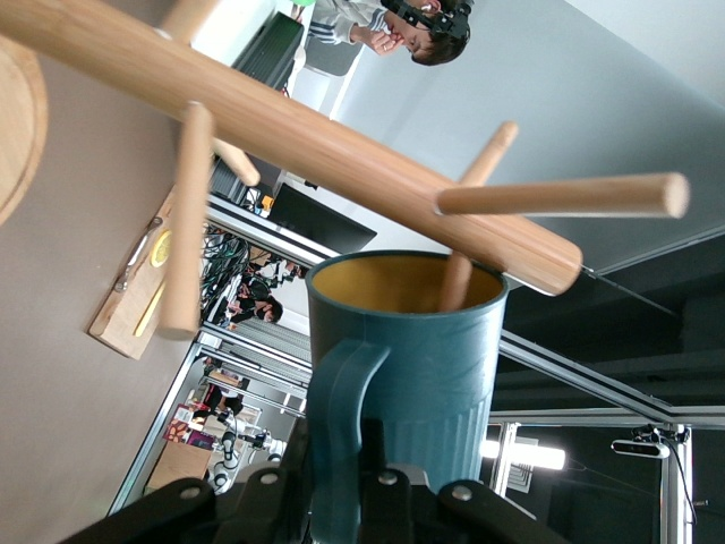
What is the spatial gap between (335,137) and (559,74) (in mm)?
2842

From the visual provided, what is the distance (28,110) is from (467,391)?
29.5 centimetres

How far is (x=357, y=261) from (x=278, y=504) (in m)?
0.11

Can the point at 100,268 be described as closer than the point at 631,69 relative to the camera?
Yes

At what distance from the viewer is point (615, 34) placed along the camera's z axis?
225.4cm

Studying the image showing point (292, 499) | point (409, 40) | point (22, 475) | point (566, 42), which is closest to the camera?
point (292, 499)

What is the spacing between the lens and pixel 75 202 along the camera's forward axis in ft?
1.25

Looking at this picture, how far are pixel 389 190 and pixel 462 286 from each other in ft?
0.17

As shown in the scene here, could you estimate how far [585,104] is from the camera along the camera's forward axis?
2.63 meters

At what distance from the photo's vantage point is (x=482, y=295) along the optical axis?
0.587 ft

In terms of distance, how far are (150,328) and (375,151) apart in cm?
80.9

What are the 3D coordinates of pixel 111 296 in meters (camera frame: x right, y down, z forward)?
(-0.335, 0.026, 0.574)

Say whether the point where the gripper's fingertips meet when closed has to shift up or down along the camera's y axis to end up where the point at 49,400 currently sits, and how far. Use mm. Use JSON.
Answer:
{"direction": "down", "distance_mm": 89}

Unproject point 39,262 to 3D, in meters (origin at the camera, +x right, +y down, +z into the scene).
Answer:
(-0.275, -0.012, 0.366)

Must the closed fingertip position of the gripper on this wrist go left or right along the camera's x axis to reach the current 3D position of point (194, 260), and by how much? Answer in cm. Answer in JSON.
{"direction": "left", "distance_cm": 3.8}

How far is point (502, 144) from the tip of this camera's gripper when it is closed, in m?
0.15

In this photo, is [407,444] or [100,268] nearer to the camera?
[407,444]

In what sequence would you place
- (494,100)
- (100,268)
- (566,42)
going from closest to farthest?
(100,268)
(566,42)
(494,100)

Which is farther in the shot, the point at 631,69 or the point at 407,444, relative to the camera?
the point at 631,69

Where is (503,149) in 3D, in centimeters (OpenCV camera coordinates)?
(6.5, -6.0, 20.7)

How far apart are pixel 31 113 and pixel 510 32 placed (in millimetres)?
2647

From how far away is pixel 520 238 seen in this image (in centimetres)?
16.8

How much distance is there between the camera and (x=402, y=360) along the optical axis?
0.14 metres

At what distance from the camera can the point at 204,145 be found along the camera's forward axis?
0.458 feet

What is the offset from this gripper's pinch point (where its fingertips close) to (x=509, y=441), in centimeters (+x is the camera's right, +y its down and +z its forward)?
(49.9, 49.9, 132.5)

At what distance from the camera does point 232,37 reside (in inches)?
24.43

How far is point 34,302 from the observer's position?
0.39 m
